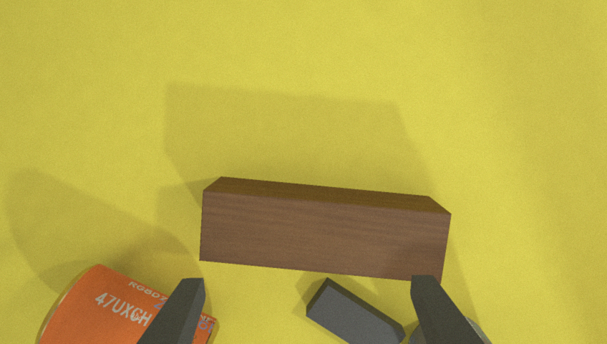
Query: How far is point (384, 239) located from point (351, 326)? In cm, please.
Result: 9.6 cm.
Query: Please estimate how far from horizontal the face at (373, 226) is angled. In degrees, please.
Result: 0 degrees.
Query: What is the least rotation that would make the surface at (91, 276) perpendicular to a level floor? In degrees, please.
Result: 13 degrees.
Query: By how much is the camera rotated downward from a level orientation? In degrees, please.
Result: 81 degrees.
